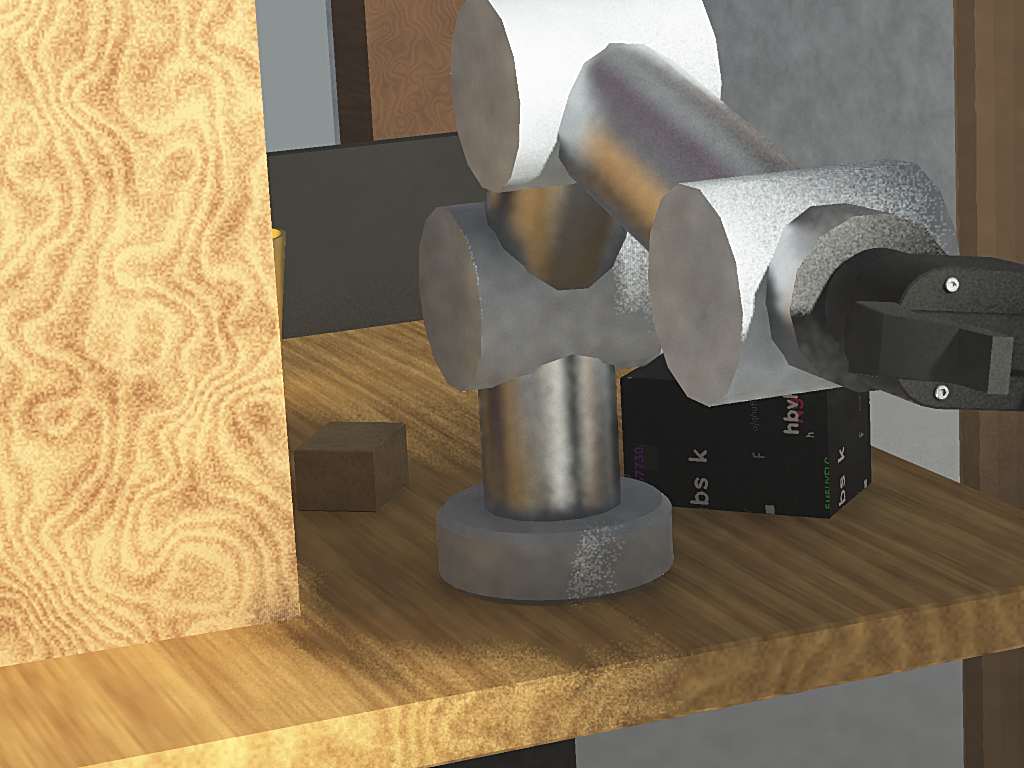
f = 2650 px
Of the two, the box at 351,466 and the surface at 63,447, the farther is the box at 351,466.
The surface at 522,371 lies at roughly 123 cm from the camera.
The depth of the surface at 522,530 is 123 cm.
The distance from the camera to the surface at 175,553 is 121 cm.
